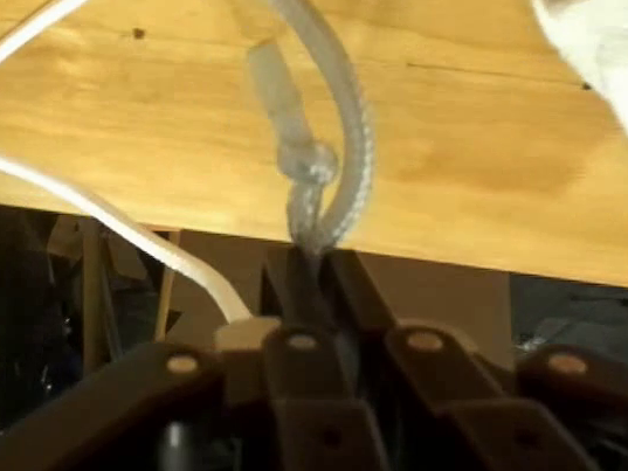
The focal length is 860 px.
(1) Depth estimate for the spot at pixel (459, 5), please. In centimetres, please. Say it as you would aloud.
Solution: twenty-nine centimetres
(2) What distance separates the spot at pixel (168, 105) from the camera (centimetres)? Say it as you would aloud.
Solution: thirty-five centimetres
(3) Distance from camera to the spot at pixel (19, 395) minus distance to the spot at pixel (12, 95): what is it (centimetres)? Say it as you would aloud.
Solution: one hundred sixty-five centimetres
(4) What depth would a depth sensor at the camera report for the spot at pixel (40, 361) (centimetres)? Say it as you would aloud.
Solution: two hundred twenty-two centimetres
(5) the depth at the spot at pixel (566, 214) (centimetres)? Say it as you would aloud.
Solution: forty-one centimetres
